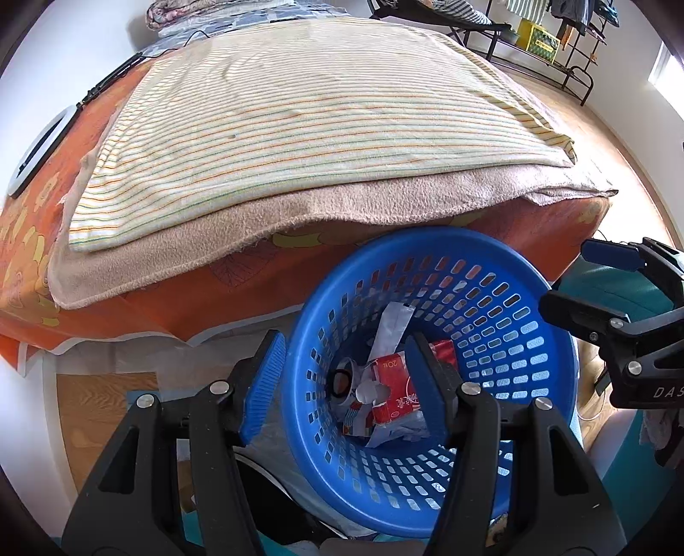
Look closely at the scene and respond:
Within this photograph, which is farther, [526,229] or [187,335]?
[187,335]

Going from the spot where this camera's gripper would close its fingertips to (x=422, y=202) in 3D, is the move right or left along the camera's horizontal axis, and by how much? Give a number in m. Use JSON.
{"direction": "right", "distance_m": 0.050}

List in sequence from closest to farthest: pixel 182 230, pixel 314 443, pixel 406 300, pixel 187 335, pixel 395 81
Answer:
pixel 182 230 < pixel 314 443 < pixel 395 81 < pixel 187 335 < pixel 406 300

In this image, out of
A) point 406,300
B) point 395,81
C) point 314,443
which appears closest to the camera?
point 314,443

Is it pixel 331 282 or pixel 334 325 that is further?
pixel 334 325

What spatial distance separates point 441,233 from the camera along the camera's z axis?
20.4 cm

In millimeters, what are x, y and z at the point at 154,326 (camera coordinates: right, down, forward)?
(-202, 61, 225)

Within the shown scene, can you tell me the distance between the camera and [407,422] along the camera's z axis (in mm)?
305

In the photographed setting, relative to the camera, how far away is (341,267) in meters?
0.19

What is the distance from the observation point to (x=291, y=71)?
8.62 inches

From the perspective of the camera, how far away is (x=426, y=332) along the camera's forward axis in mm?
379

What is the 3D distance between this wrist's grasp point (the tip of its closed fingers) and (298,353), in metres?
0.04

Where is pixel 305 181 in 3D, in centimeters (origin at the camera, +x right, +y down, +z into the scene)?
(-2.2, -5.0, 14.3)

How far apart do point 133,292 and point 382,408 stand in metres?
0.28

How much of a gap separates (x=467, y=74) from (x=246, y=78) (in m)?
0.30

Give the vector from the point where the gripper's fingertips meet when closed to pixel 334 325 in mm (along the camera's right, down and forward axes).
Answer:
(-8, 17, 113)

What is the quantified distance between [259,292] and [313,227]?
0.11 m

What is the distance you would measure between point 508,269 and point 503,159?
0.329ft

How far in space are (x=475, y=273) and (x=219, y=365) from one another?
1.284 feet

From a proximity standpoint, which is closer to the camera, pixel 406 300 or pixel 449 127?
pixel 449 127

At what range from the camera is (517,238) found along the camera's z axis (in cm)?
24.3

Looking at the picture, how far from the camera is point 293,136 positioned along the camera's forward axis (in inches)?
6.61

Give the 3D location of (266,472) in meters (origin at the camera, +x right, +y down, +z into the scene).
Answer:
(-0.119, 0.316, 0.308)

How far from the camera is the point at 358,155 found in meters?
0.16

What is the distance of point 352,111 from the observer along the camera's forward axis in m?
0.19

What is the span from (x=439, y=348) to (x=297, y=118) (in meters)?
0.33

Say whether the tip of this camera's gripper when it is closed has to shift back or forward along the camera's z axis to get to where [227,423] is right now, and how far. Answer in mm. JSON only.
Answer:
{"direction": "back", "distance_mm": 68}
